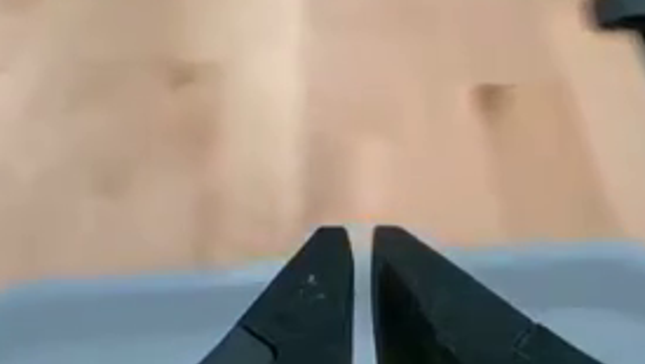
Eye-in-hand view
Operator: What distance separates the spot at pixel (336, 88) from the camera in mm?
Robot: 423 mm
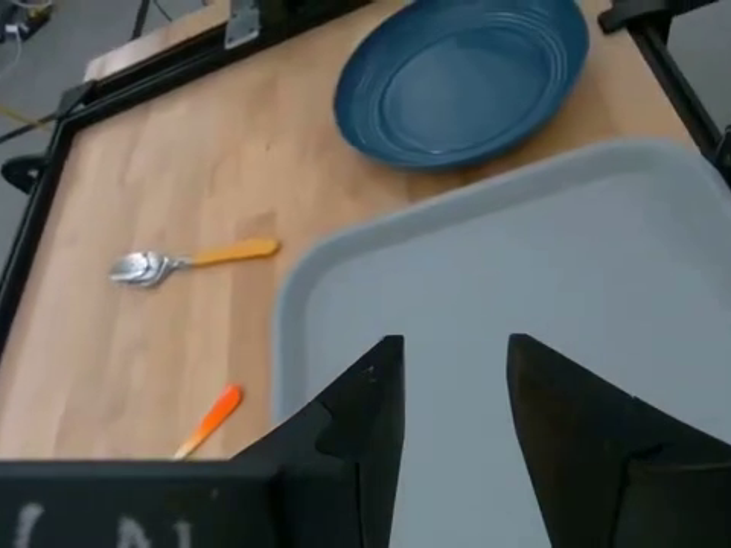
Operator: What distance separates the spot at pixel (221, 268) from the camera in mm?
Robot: 508 mm
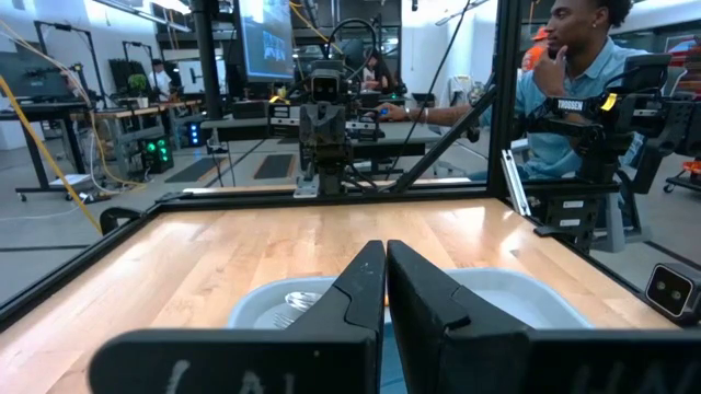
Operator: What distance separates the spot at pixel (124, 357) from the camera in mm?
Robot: 35 mm
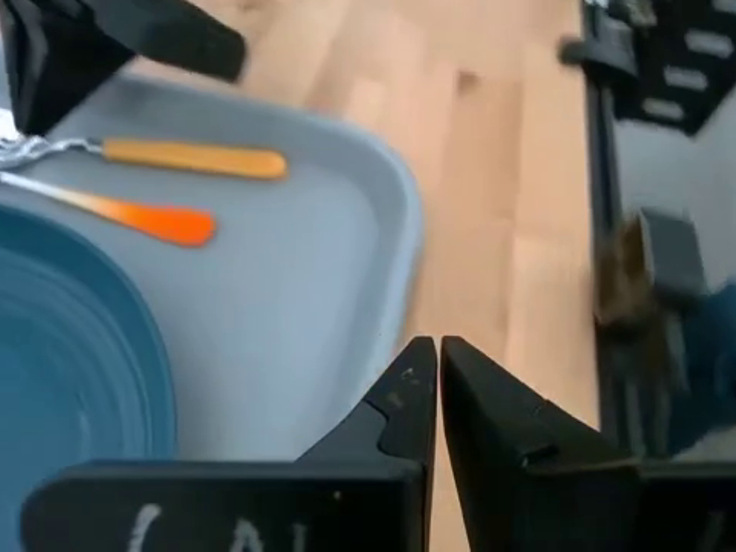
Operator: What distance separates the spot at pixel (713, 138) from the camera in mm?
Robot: 1562 mm
